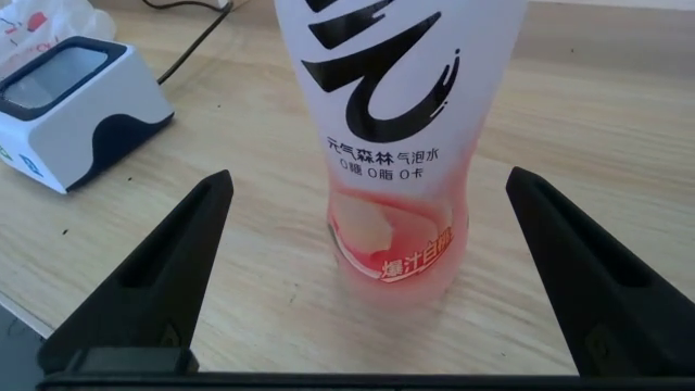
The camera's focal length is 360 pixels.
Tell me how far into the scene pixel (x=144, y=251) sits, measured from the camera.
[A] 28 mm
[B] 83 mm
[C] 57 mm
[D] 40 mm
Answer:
[B]
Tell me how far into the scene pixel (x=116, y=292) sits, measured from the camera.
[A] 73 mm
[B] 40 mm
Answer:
[A]
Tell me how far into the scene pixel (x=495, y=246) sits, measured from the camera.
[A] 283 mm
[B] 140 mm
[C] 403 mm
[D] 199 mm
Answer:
[D]
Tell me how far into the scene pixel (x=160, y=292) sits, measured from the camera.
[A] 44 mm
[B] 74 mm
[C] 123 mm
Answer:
[B]
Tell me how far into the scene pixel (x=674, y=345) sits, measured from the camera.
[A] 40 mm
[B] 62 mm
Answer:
[B]
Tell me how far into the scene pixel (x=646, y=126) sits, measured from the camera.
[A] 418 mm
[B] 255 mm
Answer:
[B]
